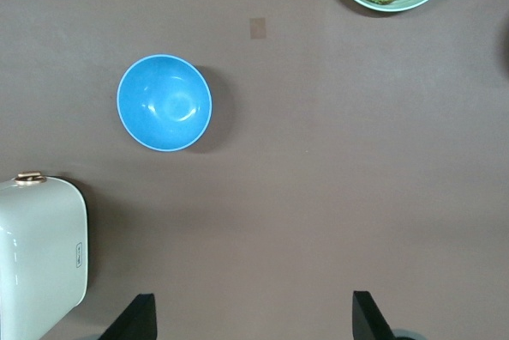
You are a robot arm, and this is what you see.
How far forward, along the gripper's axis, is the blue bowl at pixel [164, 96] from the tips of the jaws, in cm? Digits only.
35

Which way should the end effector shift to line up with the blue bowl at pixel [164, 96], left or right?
left

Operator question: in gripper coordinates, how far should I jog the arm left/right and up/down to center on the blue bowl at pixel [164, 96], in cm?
left by 16, up by 15

